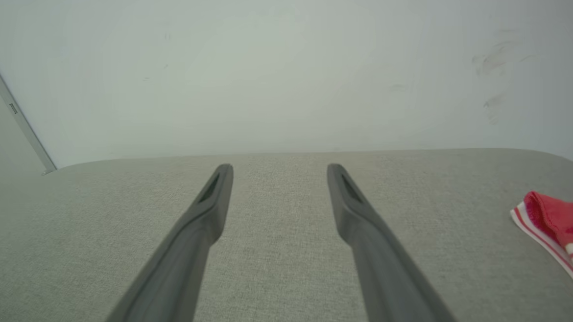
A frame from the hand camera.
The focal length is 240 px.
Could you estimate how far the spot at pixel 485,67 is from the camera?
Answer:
~50.7 cm
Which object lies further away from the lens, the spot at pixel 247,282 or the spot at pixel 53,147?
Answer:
the spot at pixel 53,147
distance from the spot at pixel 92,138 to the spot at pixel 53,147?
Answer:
~23.9 cm
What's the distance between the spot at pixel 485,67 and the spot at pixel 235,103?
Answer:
~57.8 cm
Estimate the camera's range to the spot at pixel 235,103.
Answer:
~63.8 cm
